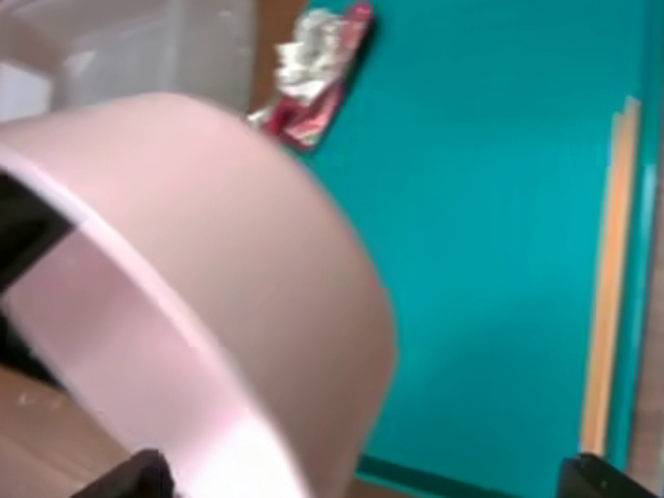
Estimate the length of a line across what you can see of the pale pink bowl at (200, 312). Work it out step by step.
Actual span ≈ 9.5 cm
Edges: (40, 117), (355, 464)
Span in pixels = √((355 - 40)² + (464 - 117)²) = 469 px
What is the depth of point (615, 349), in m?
0.378
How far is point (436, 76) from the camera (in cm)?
48.0
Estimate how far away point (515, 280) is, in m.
0.421
